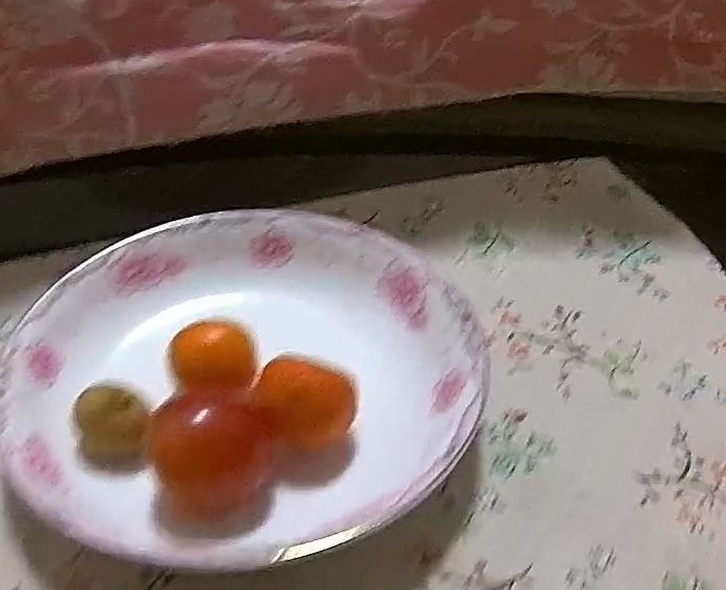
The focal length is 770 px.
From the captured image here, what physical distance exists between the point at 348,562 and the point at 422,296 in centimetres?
11.4

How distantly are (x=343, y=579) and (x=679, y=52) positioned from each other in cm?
30.5

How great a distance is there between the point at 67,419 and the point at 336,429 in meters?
0.104

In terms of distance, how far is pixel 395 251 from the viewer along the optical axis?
326mm

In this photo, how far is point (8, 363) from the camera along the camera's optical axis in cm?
27.2

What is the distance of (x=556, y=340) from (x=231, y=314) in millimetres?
141

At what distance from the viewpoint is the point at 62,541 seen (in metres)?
0.247

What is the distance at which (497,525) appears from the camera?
0.846ft

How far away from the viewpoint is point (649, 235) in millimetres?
393

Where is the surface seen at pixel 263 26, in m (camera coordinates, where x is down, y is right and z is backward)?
(-0.124, -0.041, -0.337)

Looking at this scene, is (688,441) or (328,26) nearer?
(688,441)

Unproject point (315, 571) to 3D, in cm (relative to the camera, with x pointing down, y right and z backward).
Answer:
(9.0, -1.5, -24.1)

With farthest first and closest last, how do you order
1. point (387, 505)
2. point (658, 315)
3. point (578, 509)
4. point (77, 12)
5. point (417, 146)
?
point (417, 146) → point (658, 315) → point (77, 12) → point (578, 509) → point (387, 505)

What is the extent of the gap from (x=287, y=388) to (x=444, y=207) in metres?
0.162

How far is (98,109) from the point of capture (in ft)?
1.100

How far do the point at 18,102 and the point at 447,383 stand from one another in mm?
230

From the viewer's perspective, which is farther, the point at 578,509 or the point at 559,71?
the point at 559,71

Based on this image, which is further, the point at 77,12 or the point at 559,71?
the point at 559,71

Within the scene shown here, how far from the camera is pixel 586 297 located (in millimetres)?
357

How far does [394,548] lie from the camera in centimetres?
24.9

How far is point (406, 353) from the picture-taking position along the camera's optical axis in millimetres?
304

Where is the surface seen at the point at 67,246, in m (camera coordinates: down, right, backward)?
(-0.028, -0.146, -0.370)

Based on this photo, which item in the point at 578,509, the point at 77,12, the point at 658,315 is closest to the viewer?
the point at 578,509
